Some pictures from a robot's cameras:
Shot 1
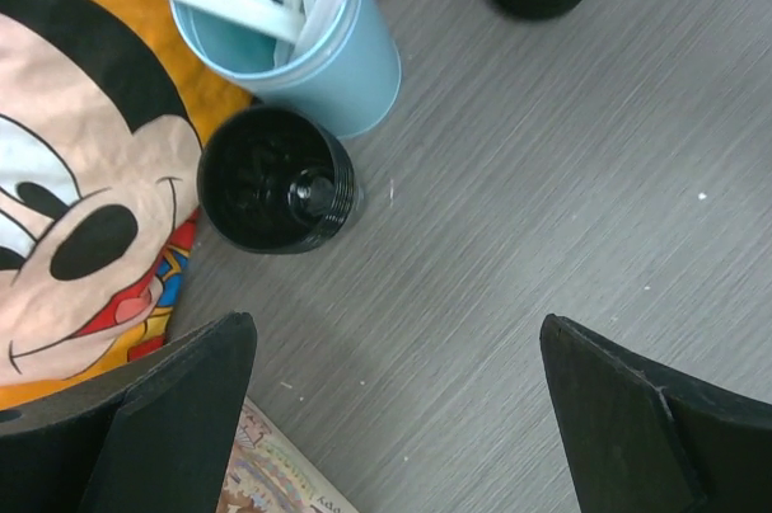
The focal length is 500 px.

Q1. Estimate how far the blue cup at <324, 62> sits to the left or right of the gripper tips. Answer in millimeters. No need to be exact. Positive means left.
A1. 41

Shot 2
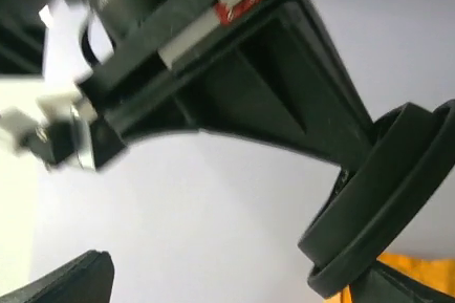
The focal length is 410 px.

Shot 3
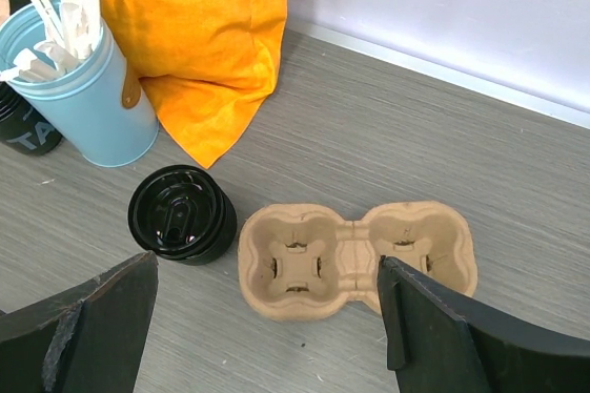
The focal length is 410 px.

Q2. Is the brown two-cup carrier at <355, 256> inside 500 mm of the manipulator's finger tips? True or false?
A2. true

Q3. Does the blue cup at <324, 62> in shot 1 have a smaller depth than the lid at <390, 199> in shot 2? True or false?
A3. false

